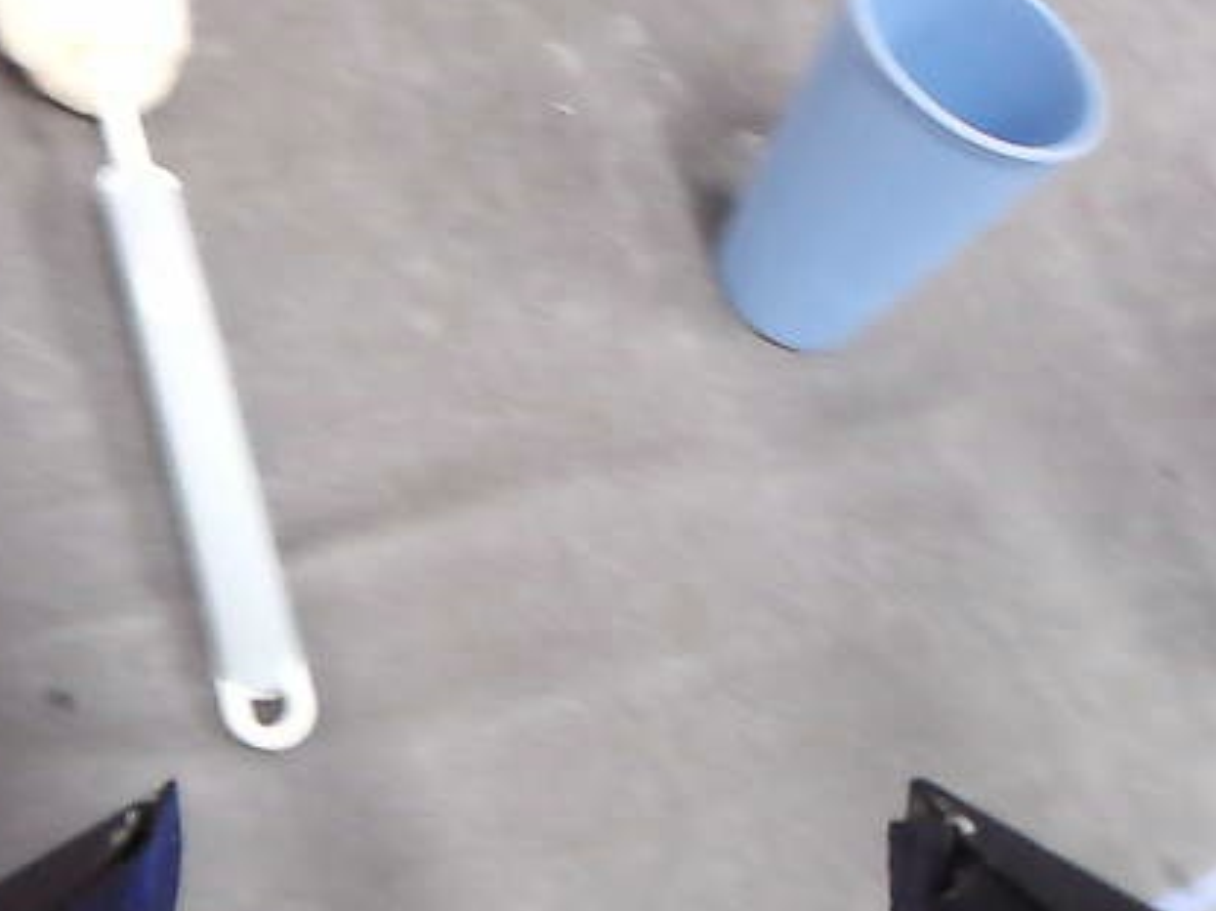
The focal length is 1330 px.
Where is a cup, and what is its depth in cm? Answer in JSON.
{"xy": [898, 147], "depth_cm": 35.3}
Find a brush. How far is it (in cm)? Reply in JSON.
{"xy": [171, 297], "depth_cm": 34.5}
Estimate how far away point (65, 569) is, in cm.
32.1
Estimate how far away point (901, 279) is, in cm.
39.7
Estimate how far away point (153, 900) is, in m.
0.122
